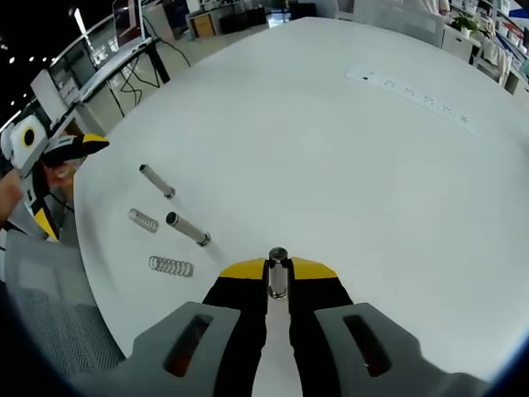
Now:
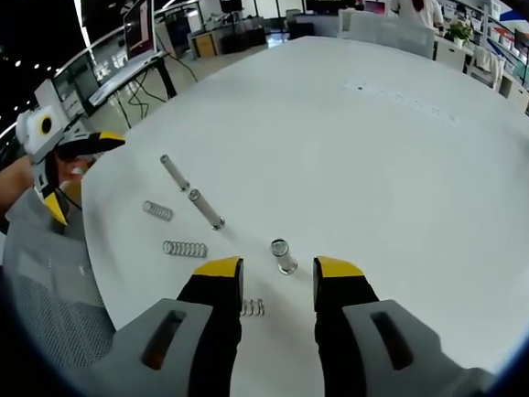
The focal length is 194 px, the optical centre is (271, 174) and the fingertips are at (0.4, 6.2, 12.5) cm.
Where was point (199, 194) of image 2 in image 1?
[177, 218]
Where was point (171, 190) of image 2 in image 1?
[157, 197]
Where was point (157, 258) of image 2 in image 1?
[145, 272]
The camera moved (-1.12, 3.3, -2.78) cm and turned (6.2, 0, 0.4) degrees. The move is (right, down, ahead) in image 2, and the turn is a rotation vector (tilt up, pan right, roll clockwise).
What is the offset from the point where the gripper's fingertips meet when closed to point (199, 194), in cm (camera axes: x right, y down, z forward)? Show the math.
Same point in image 1: (177, 218)
Lens distortion: too large to triangulate
Depth: about 16.2 cm
Right of the camera: about -6.4 cm
Down from the camera: about 1.7 cm
Offset = (right, down, depth) - fingertips = (-6.4, 1.7, 16.2) - (0.4, 6.2, 12.5) = (-6.8, -4.5, 3.7) cm
If I closed now, would that point be between the fingertips? no
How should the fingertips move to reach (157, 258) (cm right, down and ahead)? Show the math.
Same point in image 1: (145, 272)
Lens distortion: too large to triangulate
Depth: about 18.2 cm
Right of the camera: about -13.3 cm
Down from the camera: about 9.7 cm
Offset = (right, down, depth) - fingertips = (-13.3, 9.7, 18.2) - (0.4, 6.2, 12.5) = (-13.7, 3.5, 5.7) cm
If I closed now, would that point be between the fingertips? no
